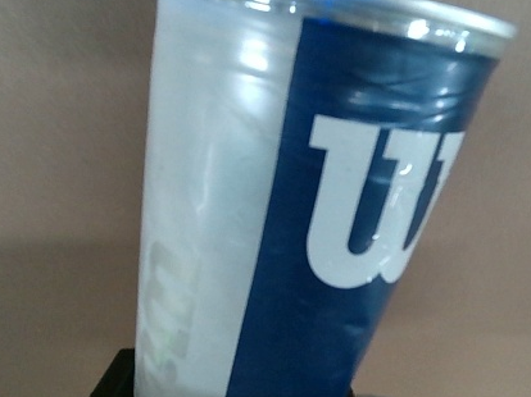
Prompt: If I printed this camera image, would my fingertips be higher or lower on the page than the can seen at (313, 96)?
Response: Lower

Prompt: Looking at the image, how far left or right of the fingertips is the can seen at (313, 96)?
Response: Right: 1.9cm

